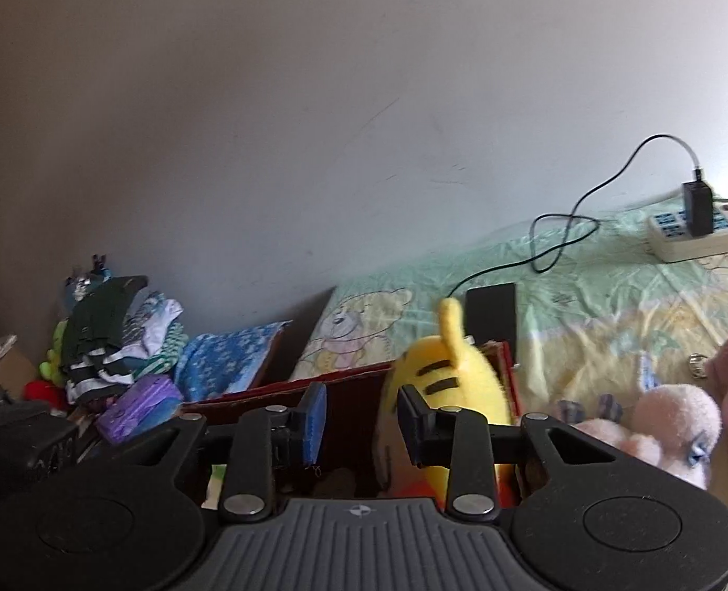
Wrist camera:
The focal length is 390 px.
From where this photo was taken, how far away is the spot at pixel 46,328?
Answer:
1108 millimetres
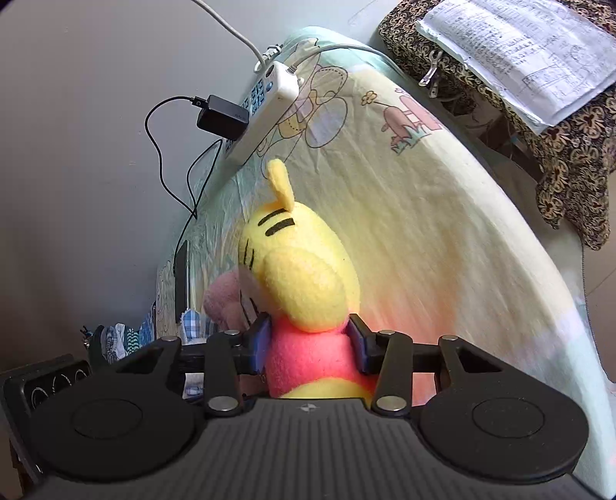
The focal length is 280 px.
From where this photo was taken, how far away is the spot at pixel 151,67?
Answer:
399 millimetres
